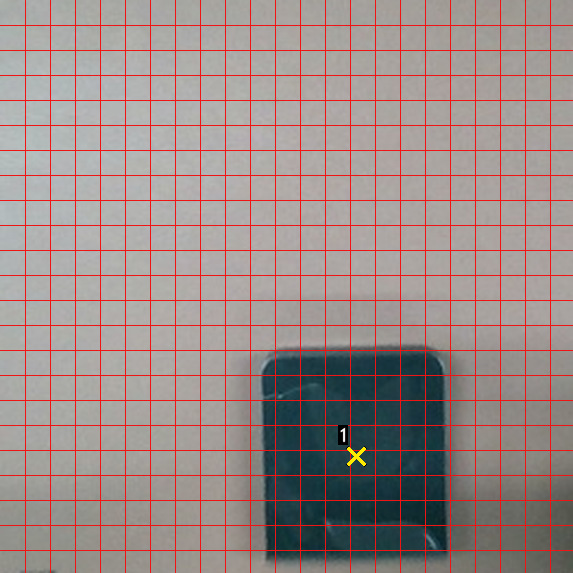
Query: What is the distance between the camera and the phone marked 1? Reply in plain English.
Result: 34.1 cm or so.
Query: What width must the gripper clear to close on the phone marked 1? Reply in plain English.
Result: I'd estimate 7.5 cm.
